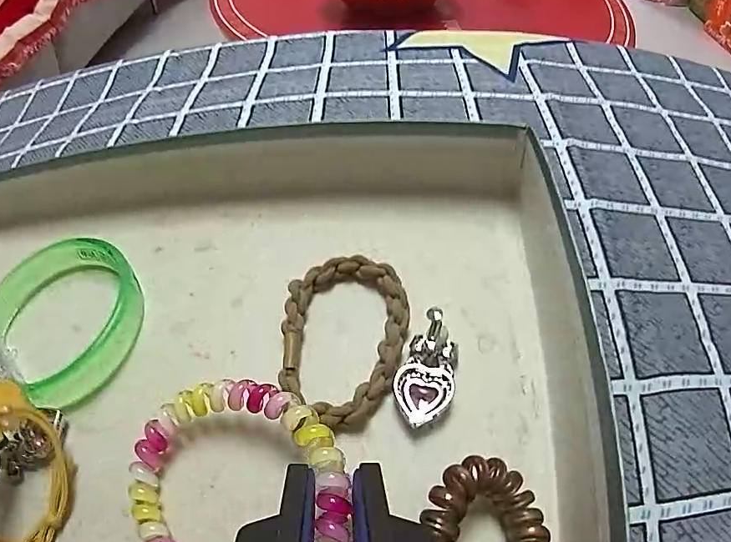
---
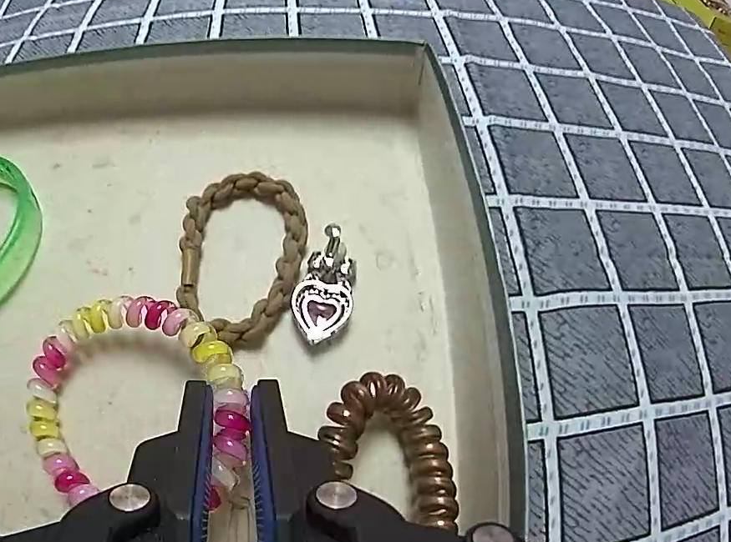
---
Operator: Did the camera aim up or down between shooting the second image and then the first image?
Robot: up
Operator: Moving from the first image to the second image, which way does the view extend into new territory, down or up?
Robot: down
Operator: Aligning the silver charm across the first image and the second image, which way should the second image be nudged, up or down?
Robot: down
